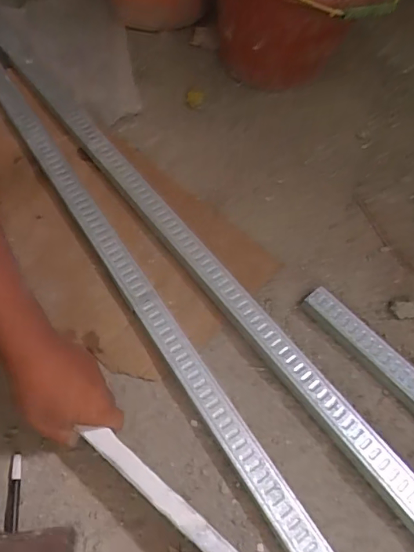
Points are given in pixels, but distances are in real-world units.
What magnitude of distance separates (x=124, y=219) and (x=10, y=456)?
0.31m

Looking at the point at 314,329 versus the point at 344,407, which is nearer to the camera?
the point at 344,407

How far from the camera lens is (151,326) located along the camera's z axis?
0.53m

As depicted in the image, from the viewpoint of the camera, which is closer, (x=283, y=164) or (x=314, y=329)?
(x=314, y=329)

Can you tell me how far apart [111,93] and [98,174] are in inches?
6.15

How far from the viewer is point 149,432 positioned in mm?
494

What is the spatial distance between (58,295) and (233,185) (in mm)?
293

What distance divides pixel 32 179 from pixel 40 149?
0.05 m

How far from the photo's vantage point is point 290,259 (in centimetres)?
60.0

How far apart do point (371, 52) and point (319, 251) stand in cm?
43.3

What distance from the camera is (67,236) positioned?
0.58 meters

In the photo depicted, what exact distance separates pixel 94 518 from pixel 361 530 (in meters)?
0.26

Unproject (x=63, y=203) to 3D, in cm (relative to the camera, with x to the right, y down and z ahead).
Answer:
(-19.5, -9.9, 59.8)

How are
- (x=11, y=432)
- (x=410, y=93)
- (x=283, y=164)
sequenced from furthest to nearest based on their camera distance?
(x=410, y=93) → (x=283, y=164) → (x=11, y=432)

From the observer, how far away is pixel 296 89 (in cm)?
74.7

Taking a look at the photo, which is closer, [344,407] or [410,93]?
[344,407]

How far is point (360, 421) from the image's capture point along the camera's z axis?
1.615 feet

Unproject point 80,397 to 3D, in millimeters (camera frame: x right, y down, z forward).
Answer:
(-110, 105, 391)

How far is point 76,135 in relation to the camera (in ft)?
2.17

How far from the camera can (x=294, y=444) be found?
0.50 meters

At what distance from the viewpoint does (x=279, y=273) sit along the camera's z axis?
591mm

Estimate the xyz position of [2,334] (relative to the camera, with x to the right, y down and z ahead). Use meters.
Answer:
(-0.158, 0.045, 0.341)

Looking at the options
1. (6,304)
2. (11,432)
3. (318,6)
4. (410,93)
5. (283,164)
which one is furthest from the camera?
(410,93)
